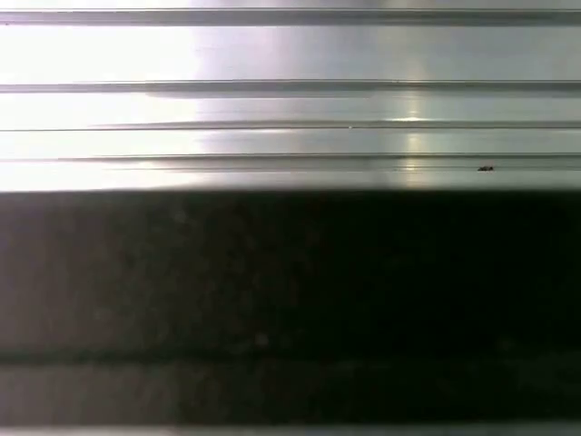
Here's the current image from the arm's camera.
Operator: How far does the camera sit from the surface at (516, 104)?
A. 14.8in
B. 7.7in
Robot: B
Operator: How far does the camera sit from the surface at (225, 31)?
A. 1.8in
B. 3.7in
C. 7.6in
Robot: C
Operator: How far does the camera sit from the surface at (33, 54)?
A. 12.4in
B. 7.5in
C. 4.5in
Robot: B
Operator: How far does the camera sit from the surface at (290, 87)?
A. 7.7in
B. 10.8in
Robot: A
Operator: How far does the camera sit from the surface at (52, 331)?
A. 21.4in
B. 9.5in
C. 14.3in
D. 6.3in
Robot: D
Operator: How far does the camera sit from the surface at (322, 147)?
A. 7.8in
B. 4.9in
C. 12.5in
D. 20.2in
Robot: A
